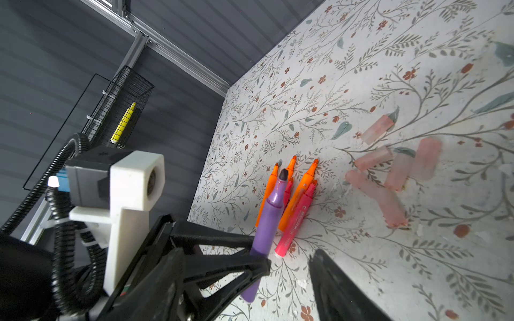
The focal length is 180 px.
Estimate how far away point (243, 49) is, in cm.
66.3
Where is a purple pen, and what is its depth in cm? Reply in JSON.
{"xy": [273, 205], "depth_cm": 12.9}
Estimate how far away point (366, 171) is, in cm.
21.5
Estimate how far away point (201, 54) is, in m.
0.73
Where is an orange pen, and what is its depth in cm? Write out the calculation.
Pixel: (307, 177)
Edge pixels: (279, 229), (318, 159)
Apparent span = √((318 - 279)² + (229 - 159)²) = 80 px
True span ≈ 11.7 cm
Distance = focal length × true span / apparent span = 180 × 11.7 / 80 = 26.3 cm
